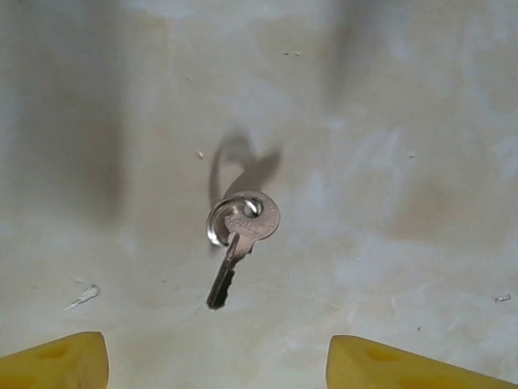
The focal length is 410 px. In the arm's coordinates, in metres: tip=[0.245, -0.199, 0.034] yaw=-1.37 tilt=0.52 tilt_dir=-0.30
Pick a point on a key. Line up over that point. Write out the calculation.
Key: at (252, 220)
Going straight down, the gripper lands at: (196, 327)
Gap right in the picture ~ 0.016 m
Gap up in the picture ~ 0.030 m
Picture right, in the arm's axes = (cos(yaw), sin(yaw)) = (cos(-1.37), sin(-1.37)) = (0.199, -0.980)
Picture up, in the arm's axes = (-sin(yaw), cos(yaw)) = (0.980, 0.199)
Move = gap right * picture right + gap up * picture up = 0.016 * (0.199, -0.980) + 0.030 * (0.980, 0.199) = (0.033, -0.010) m
New position = tip + move = (0.245, -0.199) + (0.033, -0.010) = (0.278, -0.209) m
Length of the move = sqrt(0.033**2 + (-0.010)**2) = 0.034 m
Lined up before moving (within 0.02 m)? 0.034 >= 0.02, so no
